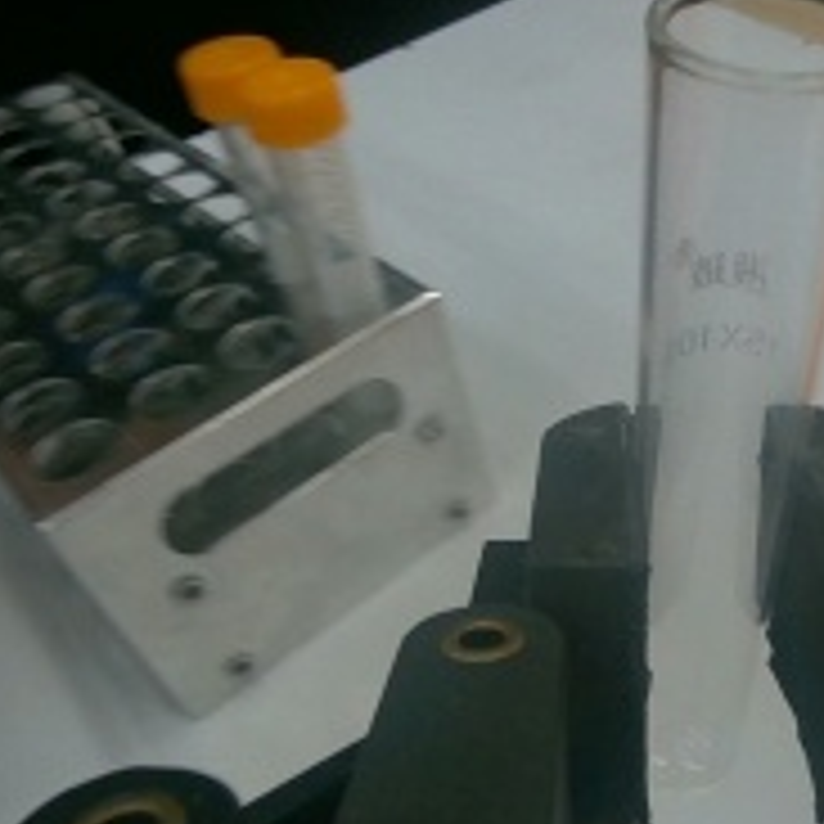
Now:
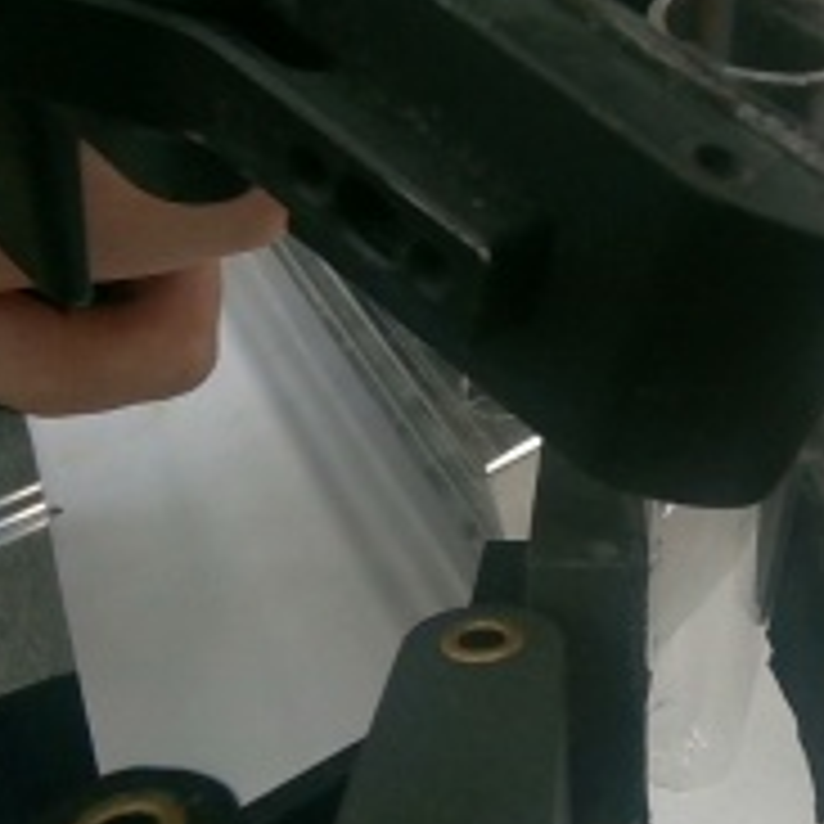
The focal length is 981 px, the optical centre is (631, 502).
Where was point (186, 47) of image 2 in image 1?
out of view
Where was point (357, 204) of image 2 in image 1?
moved
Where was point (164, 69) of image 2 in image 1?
out of view
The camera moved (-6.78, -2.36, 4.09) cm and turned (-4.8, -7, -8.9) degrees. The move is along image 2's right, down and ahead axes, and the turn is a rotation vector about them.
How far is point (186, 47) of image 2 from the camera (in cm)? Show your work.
Same point in image 1: out of view, so can't triangulate
Depth by eye ≈ 7.4 cm
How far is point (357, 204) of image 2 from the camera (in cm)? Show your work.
Same point in image 1: it moved, so can't triangulate
Depth by eye ≈ 7.7 cm
